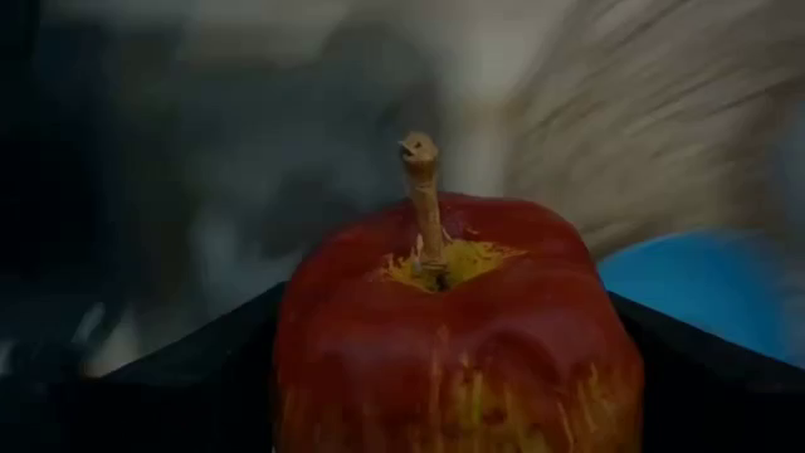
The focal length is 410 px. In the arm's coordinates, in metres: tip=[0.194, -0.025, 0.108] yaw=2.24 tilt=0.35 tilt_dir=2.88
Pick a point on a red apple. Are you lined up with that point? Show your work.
Red apple: pixel (454, 334)
Going straight down, the gripper lands at: (442, 301)
Gap right in the image ≈ -0.015 m (as if seen from straight overhead; perspective puts the point's pixel right of the landing spot)
Gap up in the image ≈ 0.010 m (as if seen from straight overhead; perspective puts the point's pixel below the landing spot)
Image right, in the arm's axes = (cos(yaw), sin(yaw)) = (cos(2.24), sin(2.24)) = (-0.620, 0.784)
Image up, in the arm's axes = (-sin(yaw), cos(yaw)) = (-0.784, -0.620)
Move = gap right * image right + gap up * image up = -0.015 * (-0.620, 0.784) + 0.010 * (-0.784, -0.620) = (0.001, -0.018) m
New position = tip + move = (0.194, -0.025) + (0.001, -0.018) = (0.195, -0.043) m
Length of the move = sqrt(0.001^2 + (-0.018)^2) = 0.018 m
Lined up (within 0.02 m)? 0.018 < 0.02, so yes
